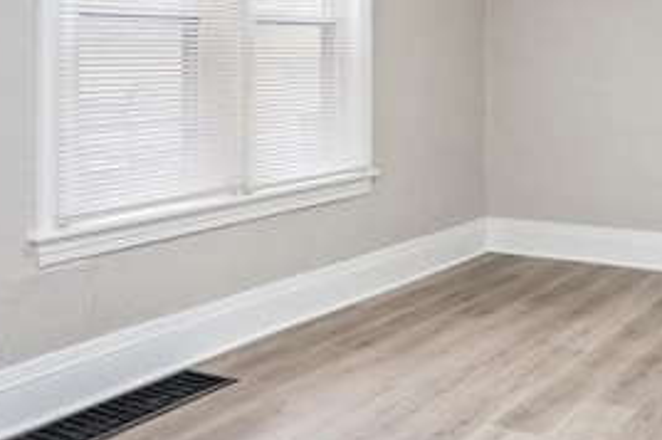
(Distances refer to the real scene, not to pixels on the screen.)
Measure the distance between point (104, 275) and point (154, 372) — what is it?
1.49 ft

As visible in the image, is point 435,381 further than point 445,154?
No

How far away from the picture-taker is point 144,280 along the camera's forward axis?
12.5 ft

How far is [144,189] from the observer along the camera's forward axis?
12.4ft

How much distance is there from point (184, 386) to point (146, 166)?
85cm

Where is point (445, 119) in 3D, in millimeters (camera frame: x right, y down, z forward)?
(694, -603, 5576)

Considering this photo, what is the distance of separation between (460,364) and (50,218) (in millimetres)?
1671

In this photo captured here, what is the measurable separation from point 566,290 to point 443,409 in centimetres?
182

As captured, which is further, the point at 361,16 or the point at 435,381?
the point at 361,16

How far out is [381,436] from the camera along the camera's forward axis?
3.22 metres

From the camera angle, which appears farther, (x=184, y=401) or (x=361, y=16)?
(x=361, y=16)

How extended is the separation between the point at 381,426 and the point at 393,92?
230 centimetres

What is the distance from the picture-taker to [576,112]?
5593mm

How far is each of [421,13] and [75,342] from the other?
2709mm

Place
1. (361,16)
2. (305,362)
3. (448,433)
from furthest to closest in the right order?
(361,16)
(305,362)
(448,433)

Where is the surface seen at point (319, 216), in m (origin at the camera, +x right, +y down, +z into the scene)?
(-0.04, -0.02, 4.65)

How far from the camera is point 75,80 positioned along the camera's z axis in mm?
3455

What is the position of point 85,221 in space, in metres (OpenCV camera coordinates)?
(-0.87, -0.01, 3.57)

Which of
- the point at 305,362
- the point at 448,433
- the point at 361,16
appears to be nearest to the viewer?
the point at 448,433

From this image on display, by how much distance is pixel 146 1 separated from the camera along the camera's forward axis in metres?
3.67

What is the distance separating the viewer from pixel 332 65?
470cm

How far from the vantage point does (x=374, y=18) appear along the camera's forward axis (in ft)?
16.0

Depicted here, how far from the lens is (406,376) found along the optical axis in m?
3.77
